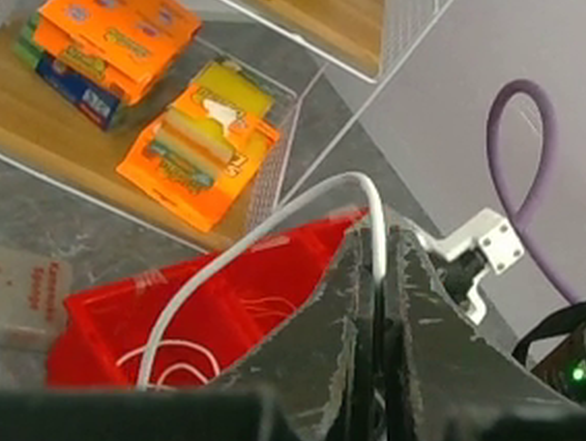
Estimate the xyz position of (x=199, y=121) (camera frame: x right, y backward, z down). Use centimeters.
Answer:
(-8.2, -73.5, -9.0)

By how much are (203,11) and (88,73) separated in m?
0.36

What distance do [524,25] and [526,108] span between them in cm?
9.9

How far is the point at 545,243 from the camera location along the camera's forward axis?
948 mm

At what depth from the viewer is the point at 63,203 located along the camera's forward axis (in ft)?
2.39

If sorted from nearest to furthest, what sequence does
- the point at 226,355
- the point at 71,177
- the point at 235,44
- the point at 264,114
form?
the point at 226,355 < the point at 71,177 < the point at 264,114 < the point at 235,44

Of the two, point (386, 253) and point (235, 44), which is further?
point (235, 44)

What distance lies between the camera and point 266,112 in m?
0.87

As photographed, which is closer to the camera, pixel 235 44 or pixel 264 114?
pixel 264 114

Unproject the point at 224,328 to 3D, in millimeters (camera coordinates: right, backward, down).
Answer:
(-50, -640, 81)

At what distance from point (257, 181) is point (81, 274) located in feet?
0.69

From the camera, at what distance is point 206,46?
3.218 feet

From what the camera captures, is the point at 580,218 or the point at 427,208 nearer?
the point at 580,218

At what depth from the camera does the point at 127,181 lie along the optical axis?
2.519ft

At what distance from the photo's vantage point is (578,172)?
0.91 meters

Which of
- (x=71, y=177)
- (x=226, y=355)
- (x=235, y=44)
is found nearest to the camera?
(x=226, y=355)

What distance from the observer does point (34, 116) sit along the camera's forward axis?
2.491ft

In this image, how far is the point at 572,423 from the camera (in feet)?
0.11

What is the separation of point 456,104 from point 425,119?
5.1 cm

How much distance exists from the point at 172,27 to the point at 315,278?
0.891 feet

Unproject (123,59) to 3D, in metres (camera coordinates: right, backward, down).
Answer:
(-0.143, -0.702, -0.138)

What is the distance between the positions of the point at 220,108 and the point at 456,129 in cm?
38.5

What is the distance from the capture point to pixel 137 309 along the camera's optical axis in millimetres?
630
